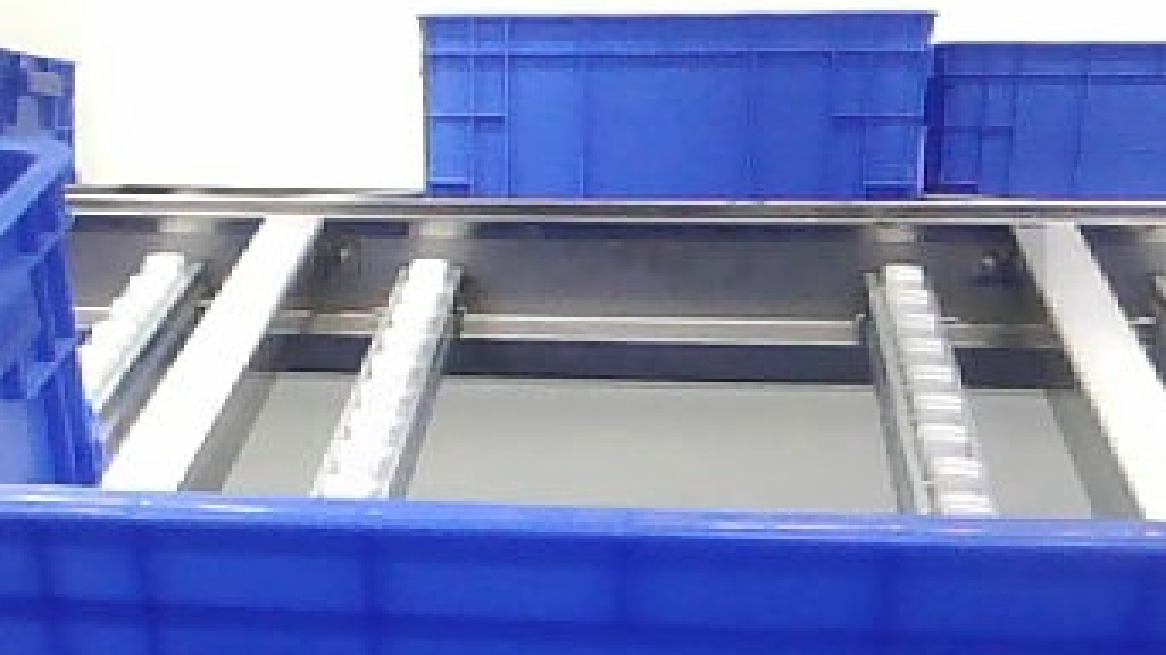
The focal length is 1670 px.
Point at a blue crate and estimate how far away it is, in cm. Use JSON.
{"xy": [543, 104], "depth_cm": 134.5}
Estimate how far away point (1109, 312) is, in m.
0.887
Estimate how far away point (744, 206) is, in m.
1.047
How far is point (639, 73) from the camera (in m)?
1.326
